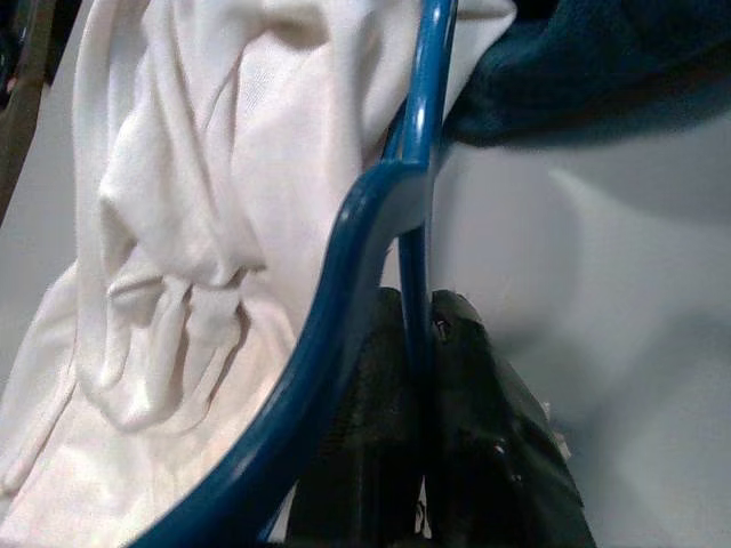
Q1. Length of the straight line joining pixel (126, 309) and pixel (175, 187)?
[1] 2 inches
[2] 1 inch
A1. 1

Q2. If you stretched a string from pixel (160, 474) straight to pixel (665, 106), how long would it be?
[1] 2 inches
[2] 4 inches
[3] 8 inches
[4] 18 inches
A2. 3

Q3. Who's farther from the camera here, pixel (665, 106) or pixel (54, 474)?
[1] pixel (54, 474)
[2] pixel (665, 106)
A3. 1

